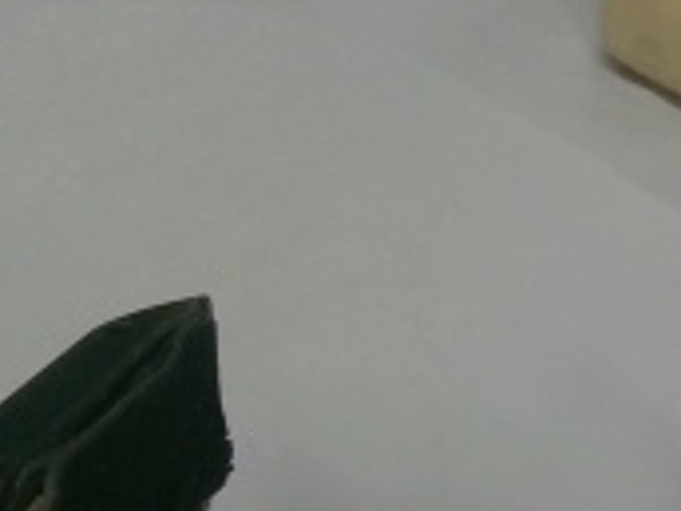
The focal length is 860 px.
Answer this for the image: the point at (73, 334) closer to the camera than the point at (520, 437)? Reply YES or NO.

NO

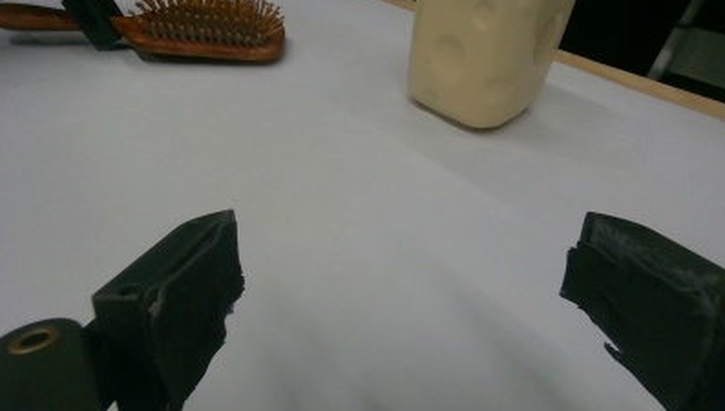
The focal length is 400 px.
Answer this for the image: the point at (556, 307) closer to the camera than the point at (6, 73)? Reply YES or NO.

YES

